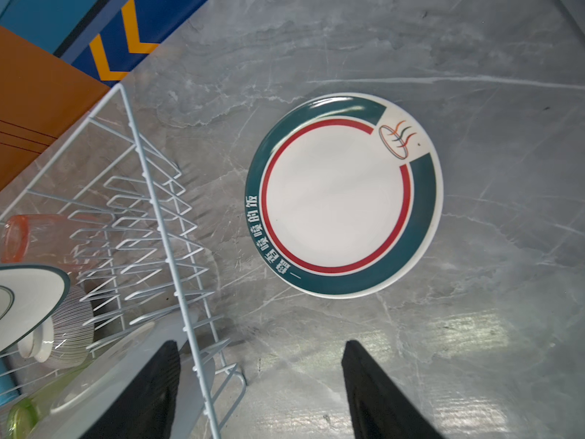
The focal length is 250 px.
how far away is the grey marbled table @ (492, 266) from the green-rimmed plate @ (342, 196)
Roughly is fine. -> Approx. 13 centimetres.
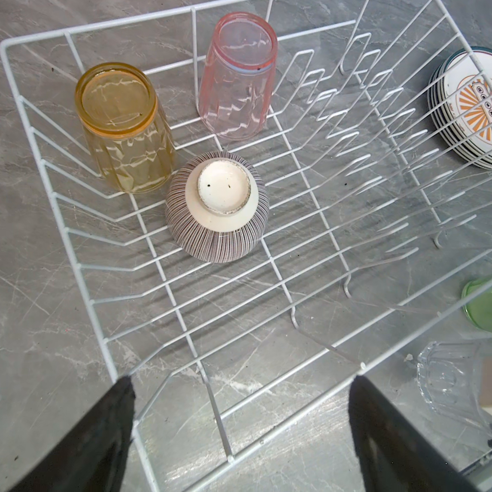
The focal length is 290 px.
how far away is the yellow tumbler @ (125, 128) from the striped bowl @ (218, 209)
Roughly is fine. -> Approx. 10 centimetres.
